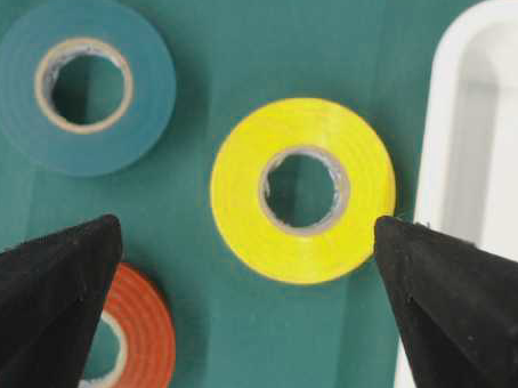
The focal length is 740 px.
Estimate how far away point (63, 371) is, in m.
0.124
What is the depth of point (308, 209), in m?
0.305
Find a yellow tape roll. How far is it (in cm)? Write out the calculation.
Location: (310, 255)
Edge pixels: (259, 271), (343, 107)
Apparent size = sqrt((343 - 259)**2 + (271 - 107)**2) = 184 px
True size ~ 7.2 cm
Distance from the camera = focal length * true size / apparent size = 740 * 7.2 / 184 = 29.0 cm
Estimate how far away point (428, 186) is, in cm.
27.1
